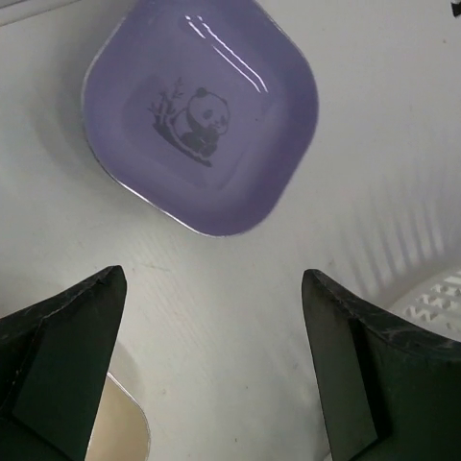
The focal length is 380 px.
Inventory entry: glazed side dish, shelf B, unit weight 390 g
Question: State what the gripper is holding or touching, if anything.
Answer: Nothing, as far as can be seen

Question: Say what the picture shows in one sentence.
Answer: The picture shows a purple dish with a panda design on a pale surface, seen from above between two dark gripper fingers.

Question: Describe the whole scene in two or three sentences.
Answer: A purple, rounded-square dish with a grey panda design sits on a pale surface. Two dark gripper fingers reach in from the lower left and lower right. Part of a beige object shows at the bottom left, and part of a white perforated object, possibly a basket, is at the right edge.

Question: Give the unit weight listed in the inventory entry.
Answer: 390 g

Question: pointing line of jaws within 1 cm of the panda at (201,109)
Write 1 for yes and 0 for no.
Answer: 0

